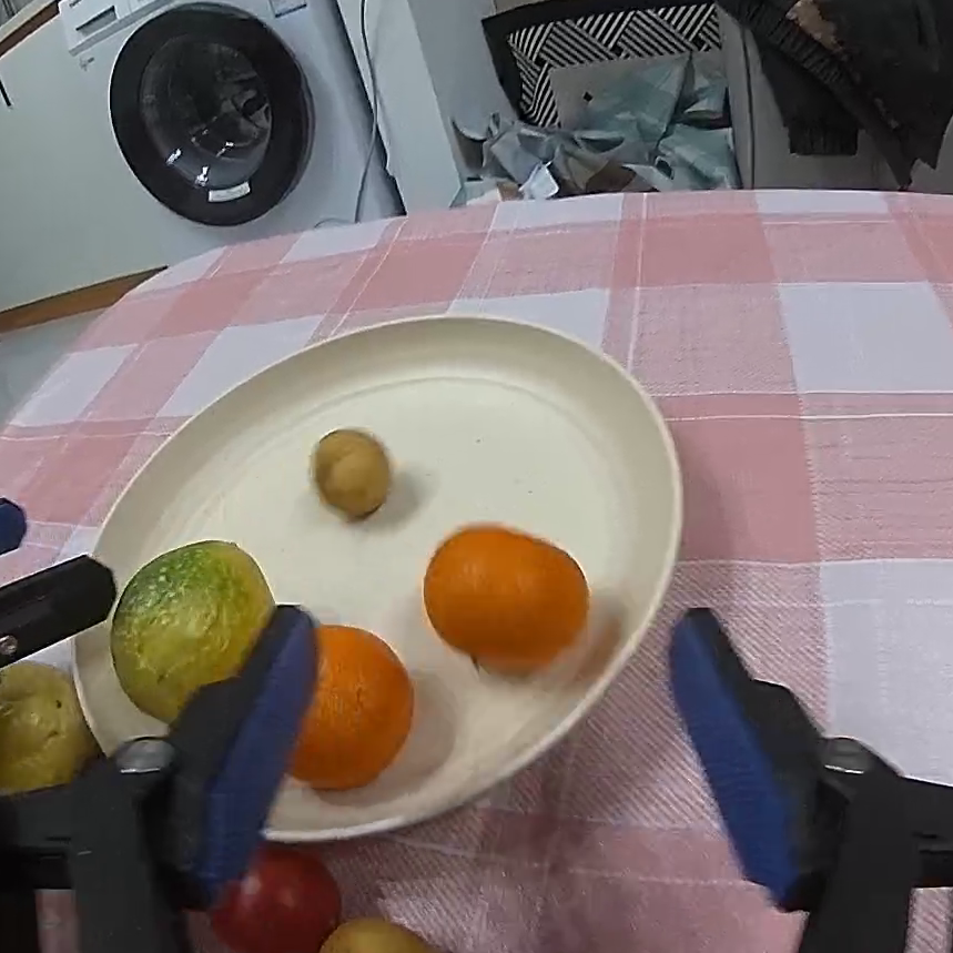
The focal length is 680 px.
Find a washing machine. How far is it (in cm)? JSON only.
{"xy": [205, 14], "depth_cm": 93.6}
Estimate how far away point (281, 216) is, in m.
1.239
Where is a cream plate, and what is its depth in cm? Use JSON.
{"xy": [502, 421], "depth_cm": 23.9}
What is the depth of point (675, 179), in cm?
122.6
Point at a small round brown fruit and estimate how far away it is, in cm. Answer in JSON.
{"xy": [353, 475], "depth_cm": 21.4}
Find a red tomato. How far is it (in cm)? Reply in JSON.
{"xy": [280, 911], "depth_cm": 11.5}
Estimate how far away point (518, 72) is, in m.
1.405
